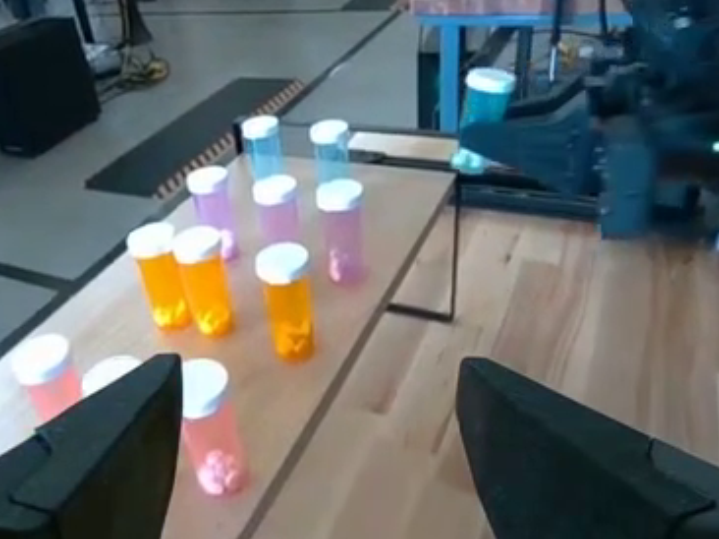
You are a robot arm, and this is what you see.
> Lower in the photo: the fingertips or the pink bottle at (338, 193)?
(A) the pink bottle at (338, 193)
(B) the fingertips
B
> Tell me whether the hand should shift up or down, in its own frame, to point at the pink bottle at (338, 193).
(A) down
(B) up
A
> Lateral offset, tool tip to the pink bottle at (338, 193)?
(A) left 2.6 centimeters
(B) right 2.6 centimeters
B
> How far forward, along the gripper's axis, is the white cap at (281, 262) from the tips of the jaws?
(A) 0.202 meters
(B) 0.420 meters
A
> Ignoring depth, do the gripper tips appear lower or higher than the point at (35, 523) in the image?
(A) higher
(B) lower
A
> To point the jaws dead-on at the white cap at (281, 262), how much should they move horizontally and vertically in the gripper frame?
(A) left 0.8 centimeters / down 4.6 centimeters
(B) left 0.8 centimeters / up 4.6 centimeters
A
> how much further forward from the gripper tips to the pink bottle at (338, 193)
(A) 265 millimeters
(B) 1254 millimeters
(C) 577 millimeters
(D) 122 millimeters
A
